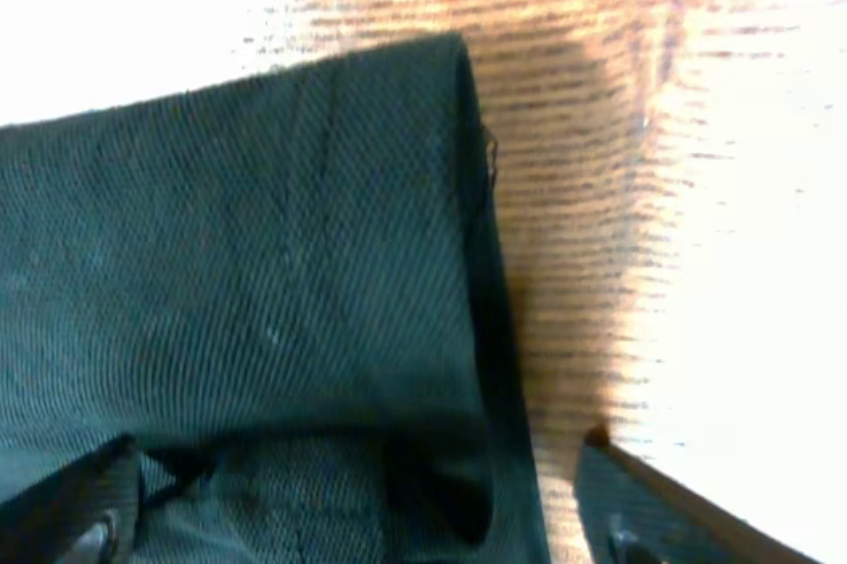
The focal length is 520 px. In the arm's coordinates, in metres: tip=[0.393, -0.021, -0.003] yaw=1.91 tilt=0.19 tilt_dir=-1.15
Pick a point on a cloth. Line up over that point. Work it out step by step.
Cloth: at (182, 260)
Where the gripper would land: (369, 464)
Offset right in the image ~ -0.026 m
Offset up in the image ~ 0.041 m
Image right, in the arm's axes = (cos(yaw), sin(yaw)) = (cos(1.91), sin(1.91)) = (-0.333, 0.943)
Image up, in the arm's axes = (-sin(yaw), cos(yaw)) = (-0.943, -0.333)
Move = offset right * image right + offset up * image up = -0.026 * (-0.333, 0.943) + 0.041 * (-0.943, -0.333) = (-0.030, -0.038) m
Target = tip + move = (0.393, -0.021) + (-0.030, -0.038) = (0.363, -0.059) m
Length of the move = sqrt((-0.030)**2 + (-0.038)**2) = 0.048 m
Lined up already (within 0.02 m)? 0.048 >= 0.02, so no
